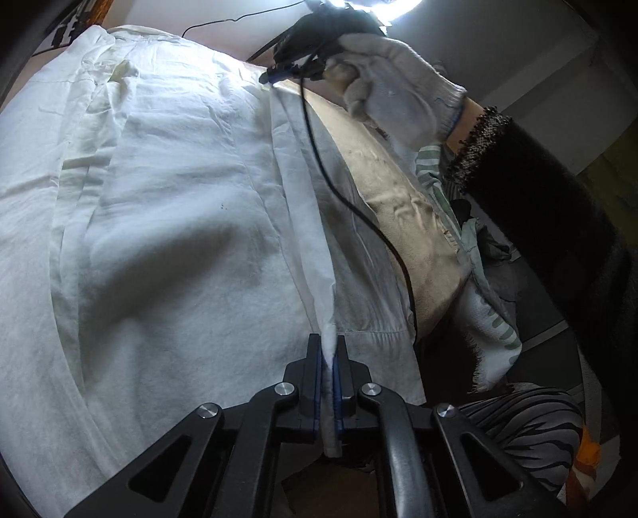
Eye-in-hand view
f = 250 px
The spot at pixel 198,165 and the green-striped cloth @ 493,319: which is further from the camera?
green-striped cloth @ 493,319

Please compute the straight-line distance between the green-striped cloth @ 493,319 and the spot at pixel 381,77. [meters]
0.699

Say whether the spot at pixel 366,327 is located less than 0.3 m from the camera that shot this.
yep

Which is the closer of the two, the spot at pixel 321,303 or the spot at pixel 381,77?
spot at pixel 321,303

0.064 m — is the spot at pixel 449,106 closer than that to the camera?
nope

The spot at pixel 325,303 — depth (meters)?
0.132

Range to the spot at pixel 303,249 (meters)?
0.148

